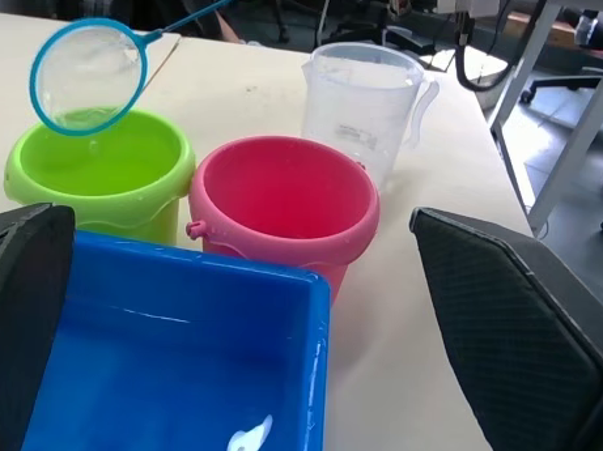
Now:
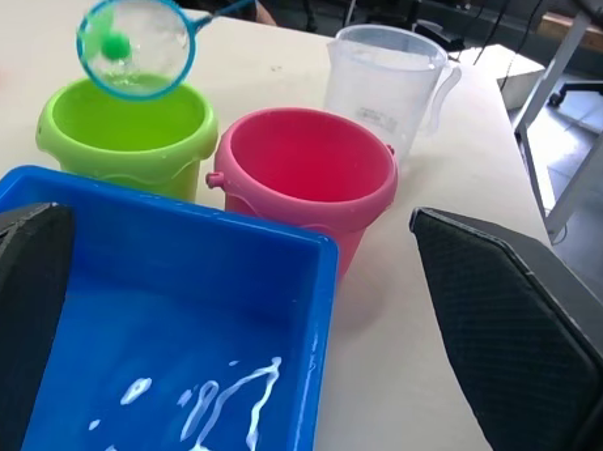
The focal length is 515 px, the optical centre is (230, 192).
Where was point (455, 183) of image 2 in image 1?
[440, 196]
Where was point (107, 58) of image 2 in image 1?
moved
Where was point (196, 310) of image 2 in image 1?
[184, 357]
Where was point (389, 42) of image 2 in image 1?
[363, 56]
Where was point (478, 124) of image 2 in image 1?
[457, 133]
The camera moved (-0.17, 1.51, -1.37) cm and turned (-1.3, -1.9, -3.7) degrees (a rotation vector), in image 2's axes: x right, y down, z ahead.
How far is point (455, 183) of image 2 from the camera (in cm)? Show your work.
Same point in image 1: (440, 196)
Lens distortion: small
With the camera's turn undone = (440, 196) rotated by (1.3, 1.9, 3.7) degrees = (460, 199)
Shift in y = 199 - 183 = 16 px
Pixels from centre = 199 - 192 = 7 px
Depth = (focal length * move down - pixels from centre * move ahead) / shift = (515 * 1.51 - 7 * (-1.37)) / 16 = (777.65 - (-9.59)) / 16 = 787.24 / 16 = 49.2 cm
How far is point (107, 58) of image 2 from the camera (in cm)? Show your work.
Same point in image 1: it moved, so can't triangulate
Depth by eye ≈ 32.8 cm
